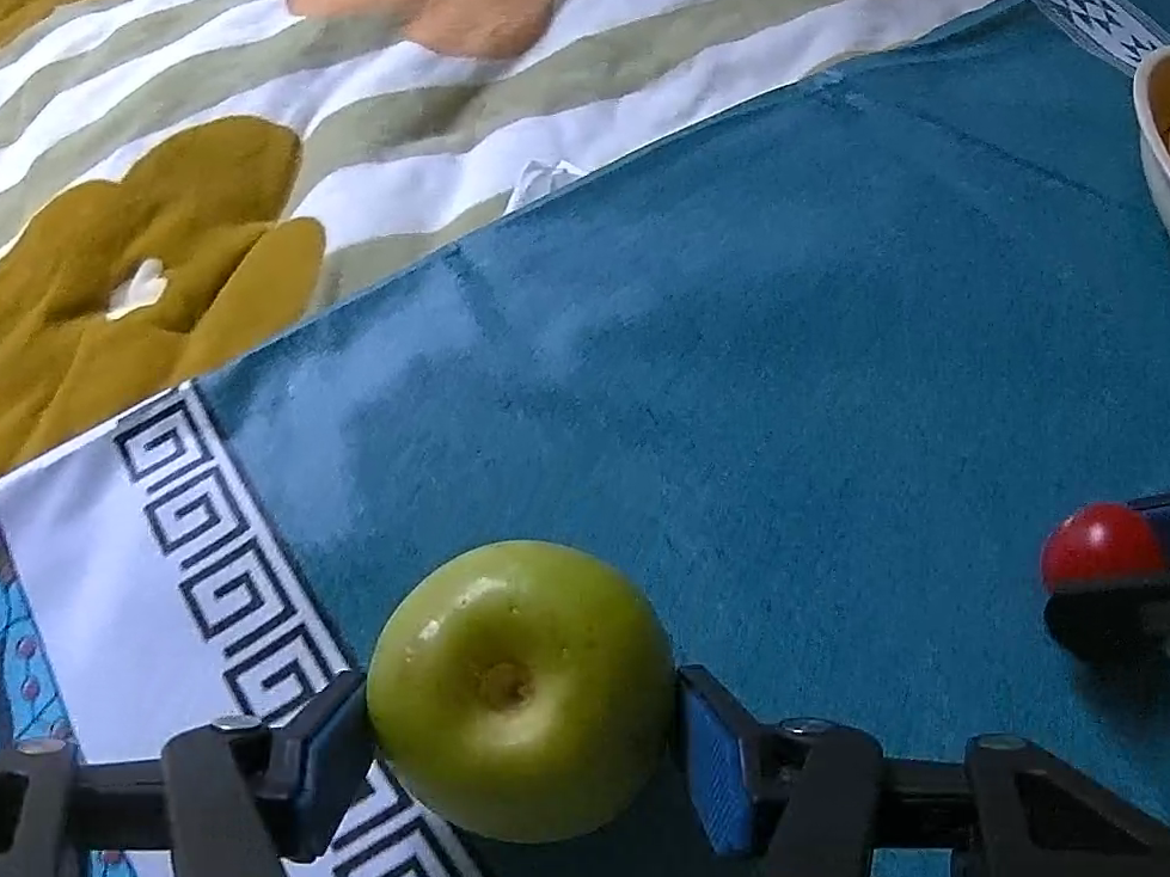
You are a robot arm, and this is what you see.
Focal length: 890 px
**How wide is the green apple located at (522, 675) where the fingers would close on it (millimeters)? Answer in a sentence.**
A gripper closing on the green apple located at (522, 675) needs an opening of about 48 mm.

**Report the depth value at the green apple located at (522, 675). Measure in millimeters. Answer in a sentence.**
The green apple located at (522, 675) appears at a camera distance of 134 mm.

**Is the blue cloth located at (814, 363) nearer to the camera than the small red tomato, or the other way round? Answer in a sentence.**
Of the small red tomato and the blue cloth located at (814, 363), the shallower in depth is the small red tomato.

